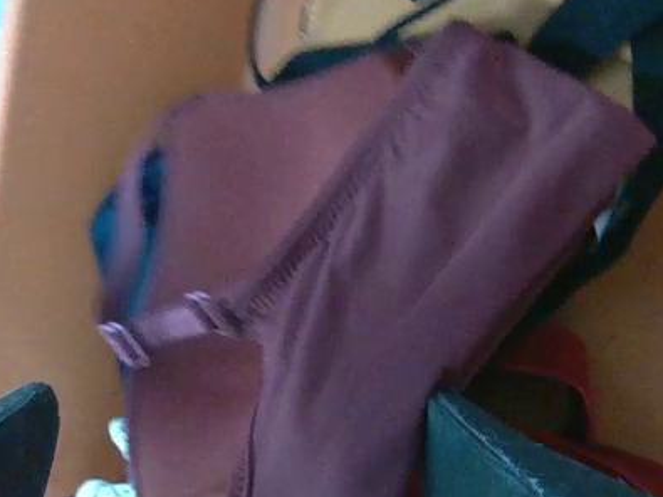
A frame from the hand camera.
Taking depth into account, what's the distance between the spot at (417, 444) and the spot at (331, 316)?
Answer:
31 millimeters
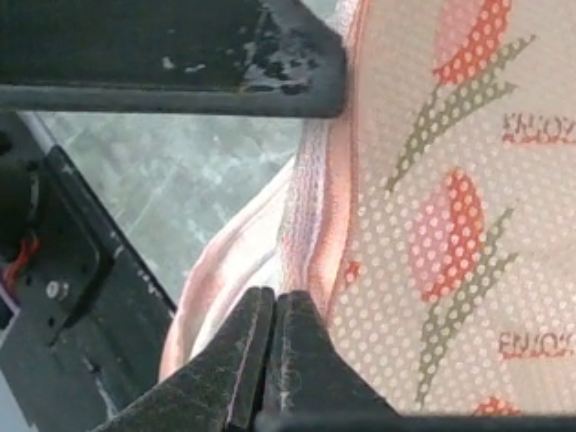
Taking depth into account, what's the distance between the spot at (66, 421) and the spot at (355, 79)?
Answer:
365 millimeters
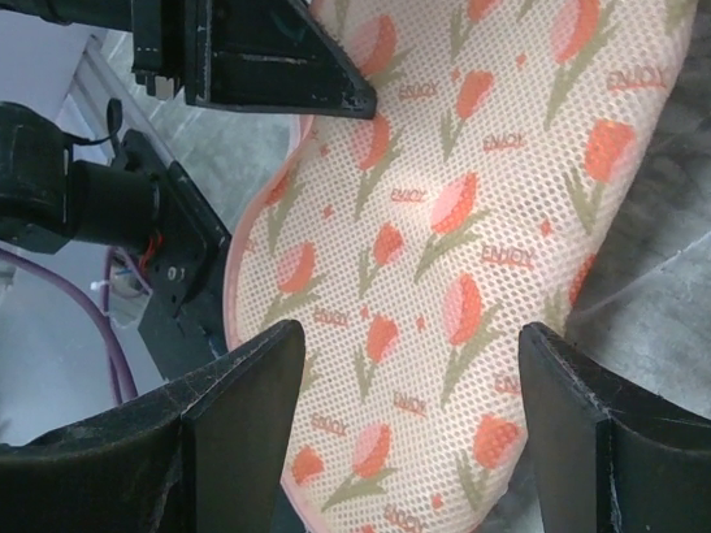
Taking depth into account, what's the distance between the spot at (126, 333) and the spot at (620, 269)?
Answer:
428 millimeters
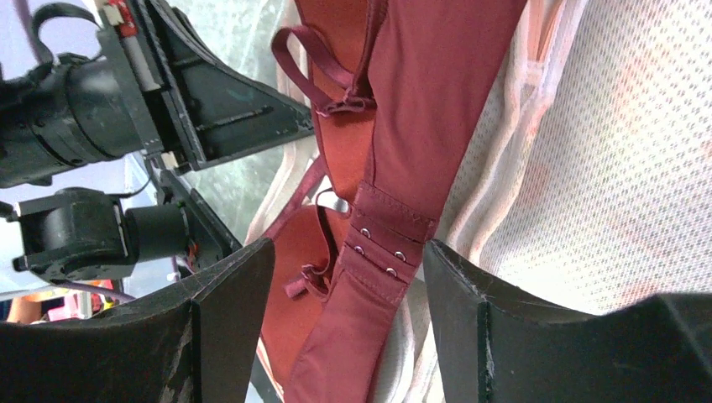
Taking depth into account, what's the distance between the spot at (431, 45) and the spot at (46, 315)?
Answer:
1489 millimeters
